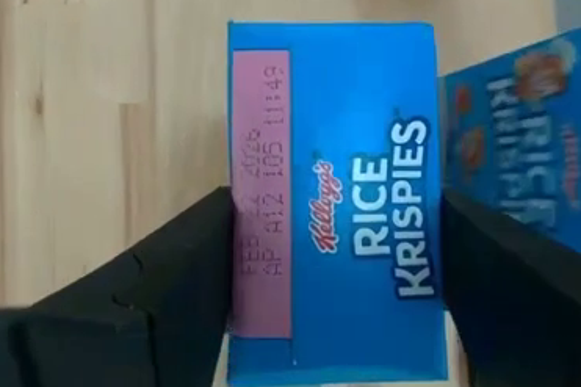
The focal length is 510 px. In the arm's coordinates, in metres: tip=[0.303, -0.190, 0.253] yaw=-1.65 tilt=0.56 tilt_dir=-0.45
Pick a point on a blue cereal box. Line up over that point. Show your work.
Blue cereal box: pixel (334, 202)
Going straight down, the gripper lands at: (336, 210)
Offset right in the image ≈ -0.005 m
Offset up in the image ≈ 0.002 m
Image right, in the arm's axes = (cos(yaw), sin(yaw)) = (cos(-1.65), sin(-1.65)) = (-0.079, -0.997)
Image up, in the arm's axes = (-sin(yaw), cos(yaw)) = (0.997, -0.079)
Move = offset right × image right + offset up × image up = -0.005 × (-0.079, -0.997) + 0.002 × (0.997, -0.079) = (0.002, 0.005) m
Goal = tip + move = (0.303, -0.190) + (0.002, 0.005) = (0.305, -0.185) m
Length of the move = √(0.002² + 0.005²) = 0.005 m
Lined up already (within 0.02 m)? 0.005 < 0.02, so yes
